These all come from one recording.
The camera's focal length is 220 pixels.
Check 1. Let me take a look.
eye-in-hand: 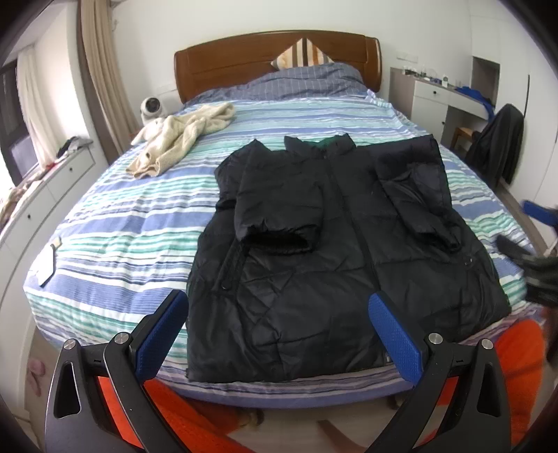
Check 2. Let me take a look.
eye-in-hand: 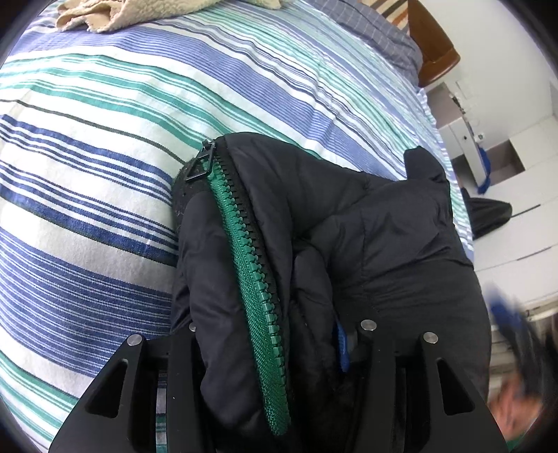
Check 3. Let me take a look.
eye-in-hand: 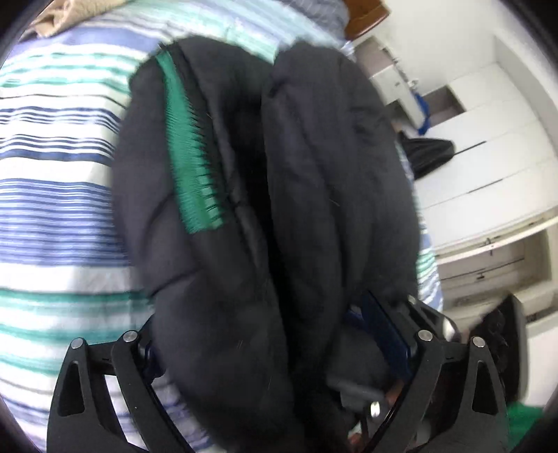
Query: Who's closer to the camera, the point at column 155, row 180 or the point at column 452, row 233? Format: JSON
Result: {"result": "point at column 155, row 180"}
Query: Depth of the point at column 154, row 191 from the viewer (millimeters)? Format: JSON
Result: {"result_mm": 89}
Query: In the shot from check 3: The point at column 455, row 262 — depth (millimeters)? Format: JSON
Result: {"result_mm": 1724}
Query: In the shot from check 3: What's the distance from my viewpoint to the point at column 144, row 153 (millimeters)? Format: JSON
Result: {"result_mm": 92}
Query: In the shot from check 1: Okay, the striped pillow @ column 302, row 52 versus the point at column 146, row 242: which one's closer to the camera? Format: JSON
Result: {"result": "point at column 146, row 242"}
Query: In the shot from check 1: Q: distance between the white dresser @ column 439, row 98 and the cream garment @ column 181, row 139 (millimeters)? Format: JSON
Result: {"result_mm": 1996}
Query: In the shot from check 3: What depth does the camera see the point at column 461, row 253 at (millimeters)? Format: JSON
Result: {"result_mm": 1646}
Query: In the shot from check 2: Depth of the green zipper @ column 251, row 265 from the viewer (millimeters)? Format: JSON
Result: {"result_mm": 76}
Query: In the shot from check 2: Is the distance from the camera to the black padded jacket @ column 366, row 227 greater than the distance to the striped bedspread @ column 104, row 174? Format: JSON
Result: {"result": true}
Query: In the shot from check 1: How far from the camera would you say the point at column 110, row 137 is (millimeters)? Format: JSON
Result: {"result_mm": 1511}
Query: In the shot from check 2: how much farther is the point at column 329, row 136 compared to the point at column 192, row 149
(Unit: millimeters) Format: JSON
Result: {"result_mm": 88}
